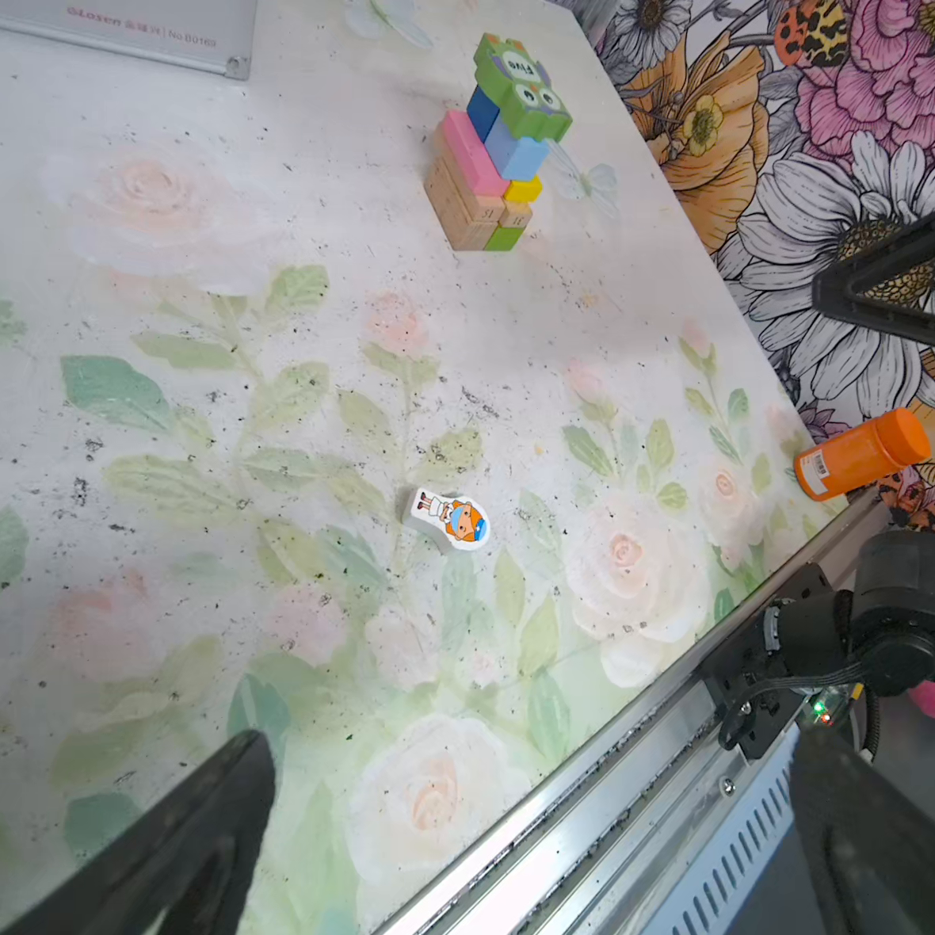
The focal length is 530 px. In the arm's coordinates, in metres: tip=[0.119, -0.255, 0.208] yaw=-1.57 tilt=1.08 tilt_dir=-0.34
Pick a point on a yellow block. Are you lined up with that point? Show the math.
Yellow block: at (520, 189)
Spot straight below the gripper: (297, 783)
Gap right in the picture ~ 0.074 m
Gap up in the picture ~ 0.366 m
Picture right, in the arm's axes = (cos(yaw), sin(yaw)) = (cos(-1.57), sin(-1.57)) = (0.001, -1.000)
Picture up, in the arm's axes = (-sin(yaw), cos(yaw)) = (1.000, 0.001)
Move = gap right * picture right + gap up * picture up = 0.074 * (0.001, -1.000) + 0.366 * (1.000, 0.001) = (0.366, -0.074) m
Goal = tip + move = (0.119, -0.255) + (0.366, -0.074) = (0.485, -0.329) m
Distance to move = sqrt(0.366**2 + (-0.074)**2) = 0.373 m
Lined up (within 0.02 m)? 0.373 >= 0.02, so no
